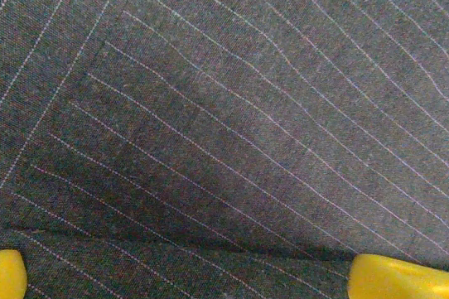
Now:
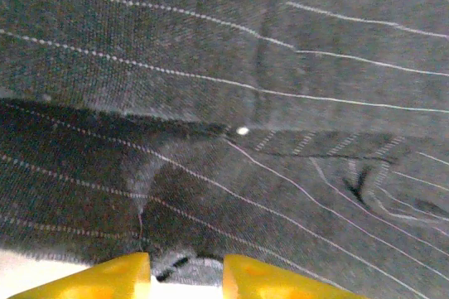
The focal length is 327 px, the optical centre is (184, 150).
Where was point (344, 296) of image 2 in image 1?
on the gripper
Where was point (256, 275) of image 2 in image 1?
on the gripper
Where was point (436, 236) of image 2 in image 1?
out of view
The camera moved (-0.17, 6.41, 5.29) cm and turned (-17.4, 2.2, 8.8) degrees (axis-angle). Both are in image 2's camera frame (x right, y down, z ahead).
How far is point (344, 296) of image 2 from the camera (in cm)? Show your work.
Same point in image 1: it moves with the camera, so can't triangulate
Depth ~ 6.7 cm
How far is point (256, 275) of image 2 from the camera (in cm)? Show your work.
Same point in image 1: it moves with the camera, so can't triangulate
Depth ~ 7.7 cm
